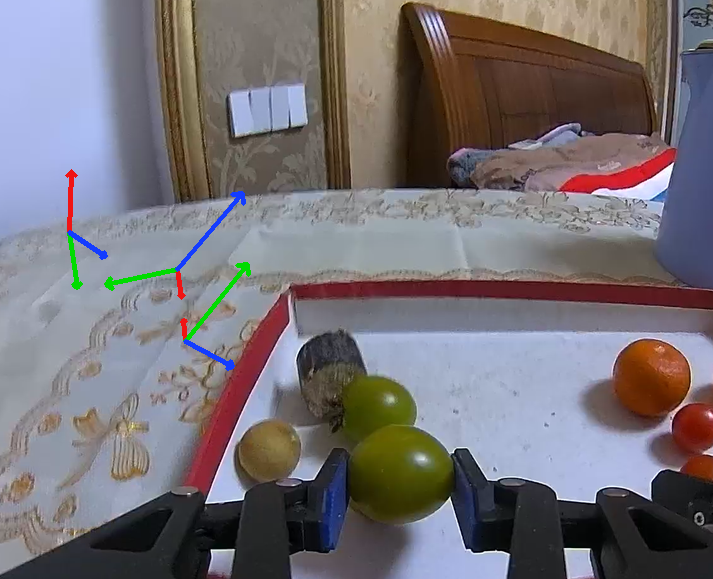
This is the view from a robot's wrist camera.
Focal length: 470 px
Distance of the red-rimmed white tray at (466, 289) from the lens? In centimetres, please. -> 28.6 centimetres
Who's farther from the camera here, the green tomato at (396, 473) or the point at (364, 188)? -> the point at (364, 188)
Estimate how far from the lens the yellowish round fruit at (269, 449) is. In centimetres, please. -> 18.7 centimetres
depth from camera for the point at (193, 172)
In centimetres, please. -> 84.9 centimetres
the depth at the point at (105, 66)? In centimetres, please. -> 75.1 centimetres
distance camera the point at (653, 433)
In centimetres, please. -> 19.9 centimetres
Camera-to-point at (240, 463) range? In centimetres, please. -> 18.9 centimetres
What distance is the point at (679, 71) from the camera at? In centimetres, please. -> 266.5 centimetres
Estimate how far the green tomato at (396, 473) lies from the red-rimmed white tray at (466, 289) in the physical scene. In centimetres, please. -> 17.5 centimetres
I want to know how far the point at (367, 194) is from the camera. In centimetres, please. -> 59.3 centimetres
